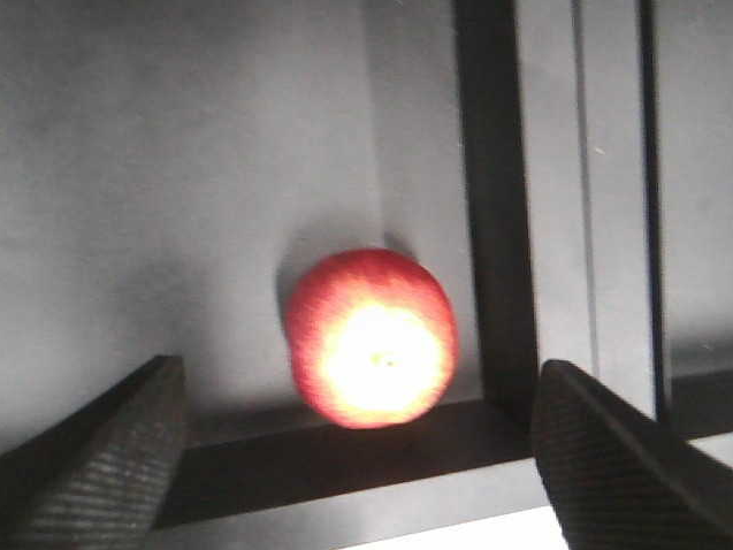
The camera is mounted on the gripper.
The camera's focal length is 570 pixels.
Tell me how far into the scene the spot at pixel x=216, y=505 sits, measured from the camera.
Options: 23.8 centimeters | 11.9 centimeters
23.8 centimeters

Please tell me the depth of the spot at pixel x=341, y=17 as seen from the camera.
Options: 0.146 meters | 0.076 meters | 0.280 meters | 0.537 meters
0.280 meters

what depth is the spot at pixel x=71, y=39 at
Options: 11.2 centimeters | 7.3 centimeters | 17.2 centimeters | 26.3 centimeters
26.3 centimeters

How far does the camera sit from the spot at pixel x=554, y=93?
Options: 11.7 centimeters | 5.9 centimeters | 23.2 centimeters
23.2 centimeters

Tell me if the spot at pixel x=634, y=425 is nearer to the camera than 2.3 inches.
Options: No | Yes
No

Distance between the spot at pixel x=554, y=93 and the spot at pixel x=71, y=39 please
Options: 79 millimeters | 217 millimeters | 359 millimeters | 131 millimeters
217 millimeters

